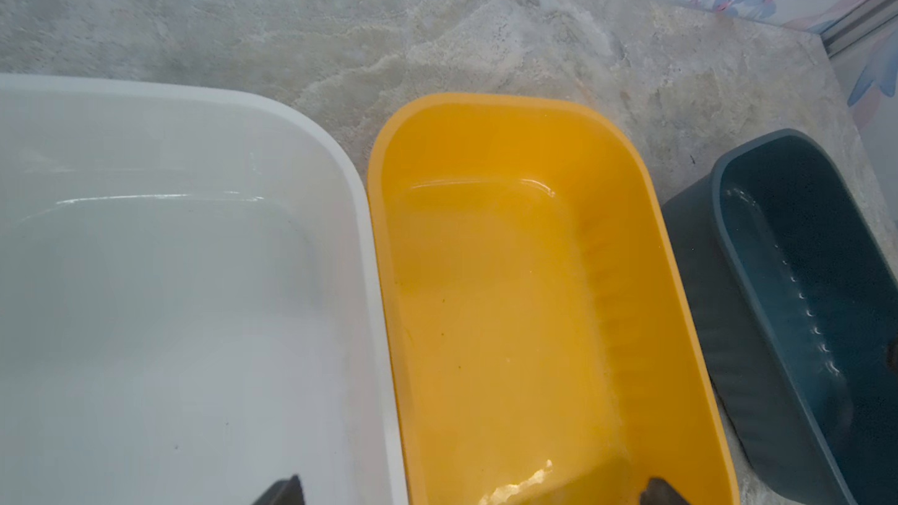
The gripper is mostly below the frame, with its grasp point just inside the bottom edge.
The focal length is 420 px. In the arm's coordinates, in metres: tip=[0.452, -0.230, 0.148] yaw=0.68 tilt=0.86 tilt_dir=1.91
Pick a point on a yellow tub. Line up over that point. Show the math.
Yellow tub: at (528, 267)
Spot straight below the gripper: (402, 469)
Offset right in the picture ≈ 0.091 m
Offset up in the picture ≈ 0.101 m
Picture right, in the arm's axes = (cos(yaw), sin(yaw)) = (cos(0.68), sin(0.68)) = (0.778, 0.629)
Picture up, in the arm's axes = (-sin(yaw), cos(yaw)) = (-0.629, 0.778)
Move = offset right × picture right + offset up × picture up = 0.091 × (0.778, 0.629) + 0.101 × (-0.629, 0.778) = (0.007, 0.136) m
Goal = tip + move = (0.452, -0.230) + (0.007, 0.136) = (0.459, -0.094) m
Distance to move = √(0.007² + 0.136²) = 0.136 m
Lined up already (within 0.02 m)? 0.136 ≥ 0.02, so no
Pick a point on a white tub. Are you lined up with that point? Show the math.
White tub: at (79, 140)
Spot straight below the gripper: (402, 469)
Offset right in the picture ≈ -0.127 m
Offset up in the picture ≈ 0.112 m
Picture right, in the arm's axes = (cos(yaw), sin(yaw)) = (cos(0.68), sin(0.68)) = (0.778, 0.629)
Picture up, in the arm's axes = (-sin(yaw), cos(yaw)) = (-0.629, 0.778)
Move = offset right × picture right + offset up × picture up = -0.127 × (0.778, 0.629) + 0.112 × (-0.629, 0.778) = (-0.169, 0.007) m
Goal = tip + move = (0.452, -0.230) + (-0.169, 0.007) = (0.283, -0.223) m
Distance to move = √((-0.169)² + 0.007²) = 0.169 m
Lined up (within 0.02 m)? 0.169 ≥ 0.02, so no
